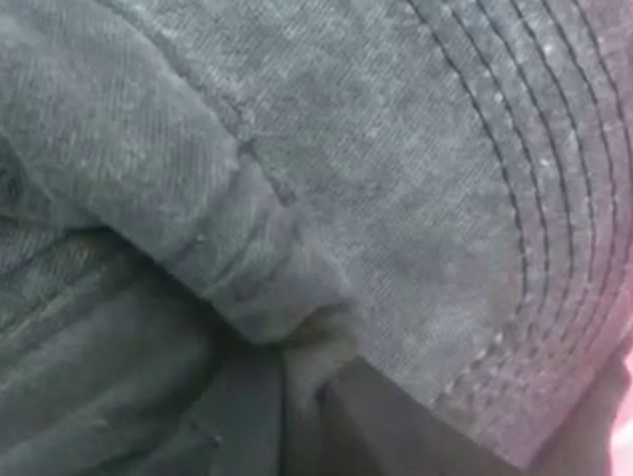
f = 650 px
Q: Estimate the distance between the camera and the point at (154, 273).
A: about 92 mm
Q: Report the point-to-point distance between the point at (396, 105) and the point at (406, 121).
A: about 3 mm
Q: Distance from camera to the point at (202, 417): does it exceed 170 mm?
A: no
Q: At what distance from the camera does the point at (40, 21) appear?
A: about 81 mm
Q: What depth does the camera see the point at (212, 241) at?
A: about 86 mm
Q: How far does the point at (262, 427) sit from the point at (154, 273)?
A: about 31 mm
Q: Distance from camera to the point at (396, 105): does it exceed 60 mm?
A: yes
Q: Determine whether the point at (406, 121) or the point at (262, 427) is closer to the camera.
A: the point at (262, 427)
